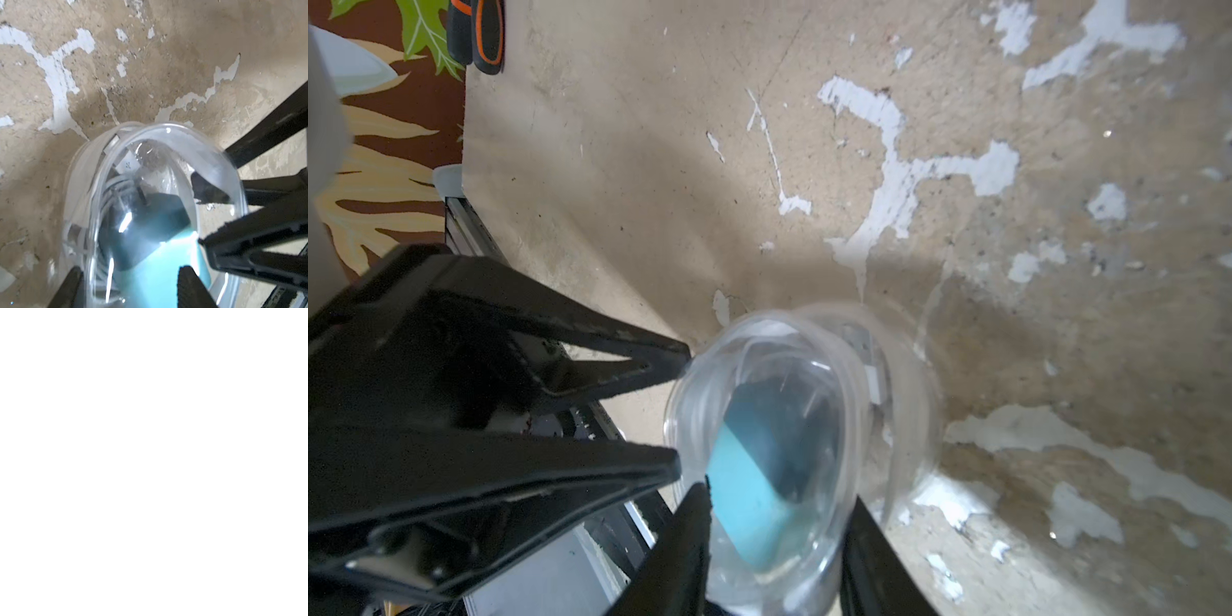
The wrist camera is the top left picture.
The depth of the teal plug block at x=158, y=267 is 0.115 m.
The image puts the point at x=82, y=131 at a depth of 0.139 m.
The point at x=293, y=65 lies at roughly 0.331 m from the camera.
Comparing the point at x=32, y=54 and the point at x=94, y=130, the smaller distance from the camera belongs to the point at x=32, y=54.
